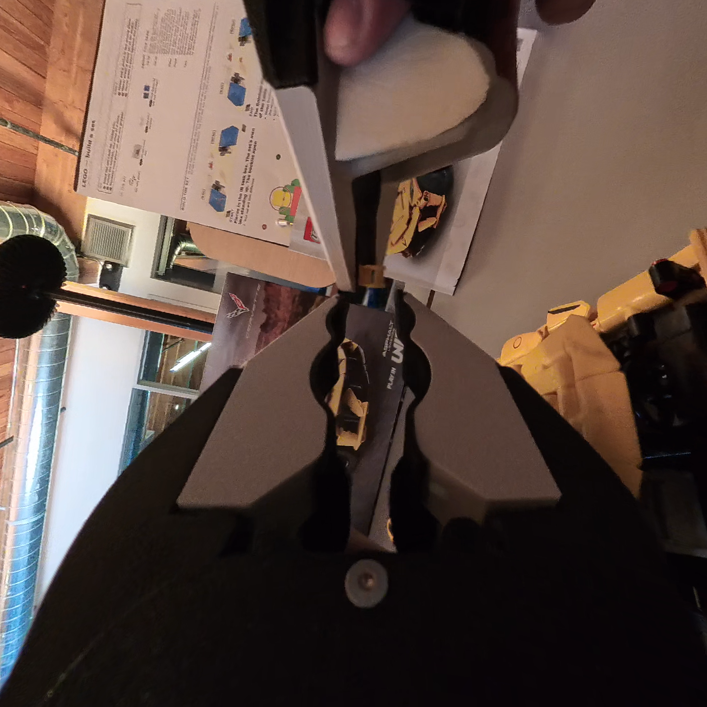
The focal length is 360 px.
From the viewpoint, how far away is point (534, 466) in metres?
0.07

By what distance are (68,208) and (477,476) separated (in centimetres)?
446.8

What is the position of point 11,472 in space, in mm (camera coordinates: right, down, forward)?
(-3337, 1149, 3899)

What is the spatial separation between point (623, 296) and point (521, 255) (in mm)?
164

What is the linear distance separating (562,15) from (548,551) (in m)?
0.15

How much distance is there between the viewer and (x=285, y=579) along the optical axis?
5.3cm

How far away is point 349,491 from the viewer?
19.92 inches

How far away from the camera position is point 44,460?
3214 millimetres

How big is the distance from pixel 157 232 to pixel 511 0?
4154 millimetres

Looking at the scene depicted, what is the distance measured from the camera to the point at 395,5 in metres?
0.08

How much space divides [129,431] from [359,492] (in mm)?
4383

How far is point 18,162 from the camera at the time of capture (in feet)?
10.30

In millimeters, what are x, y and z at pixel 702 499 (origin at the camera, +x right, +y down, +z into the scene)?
(90, 37, 90)

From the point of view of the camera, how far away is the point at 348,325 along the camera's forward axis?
48.3 cm

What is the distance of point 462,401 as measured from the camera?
0.08 meters

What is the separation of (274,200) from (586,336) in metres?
0.43

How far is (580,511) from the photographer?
6.2cm

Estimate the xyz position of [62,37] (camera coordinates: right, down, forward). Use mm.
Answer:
(-2447, -2692, 3088)
